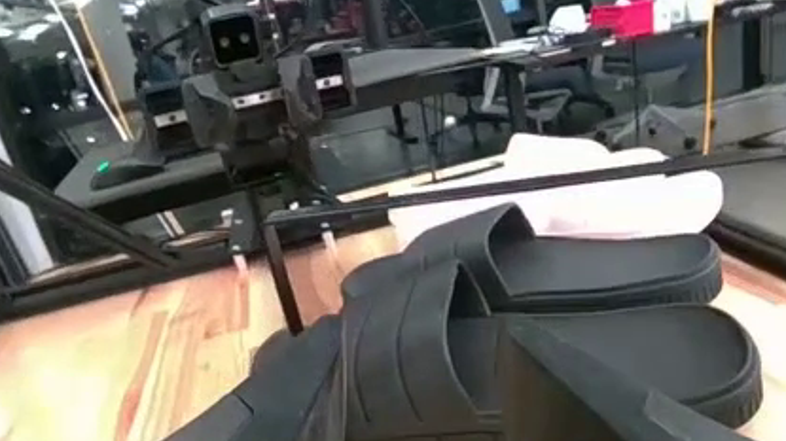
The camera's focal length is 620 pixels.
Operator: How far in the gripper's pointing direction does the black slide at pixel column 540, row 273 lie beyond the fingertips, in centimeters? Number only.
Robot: 26.1
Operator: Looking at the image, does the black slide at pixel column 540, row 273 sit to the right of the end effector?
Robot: Yes
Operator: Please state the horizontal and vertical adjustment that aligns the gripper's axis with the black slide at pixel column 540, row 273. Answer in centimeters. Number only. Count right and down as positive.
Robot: [9.9, 10.4]
